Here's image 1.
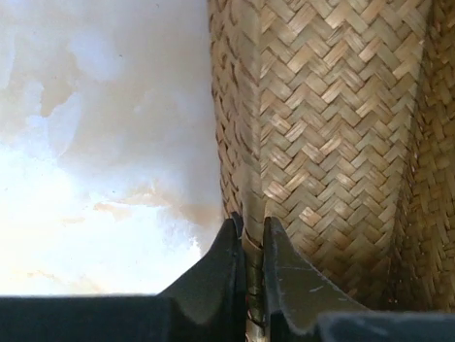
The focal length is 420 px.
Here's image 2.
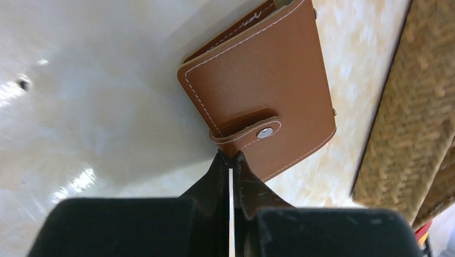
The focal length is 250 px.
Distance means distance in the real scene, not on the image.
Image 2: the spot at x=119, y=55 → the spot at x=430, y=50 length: 214 mm
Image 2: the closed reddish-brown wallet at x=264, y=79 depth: 120 mm
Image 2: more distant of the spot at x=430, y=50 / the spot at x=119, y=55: the spot at x=430, y=50
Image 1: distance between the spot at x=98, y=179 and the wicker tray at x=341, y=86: 95 mm
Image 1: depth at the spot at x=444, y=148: 144 mm
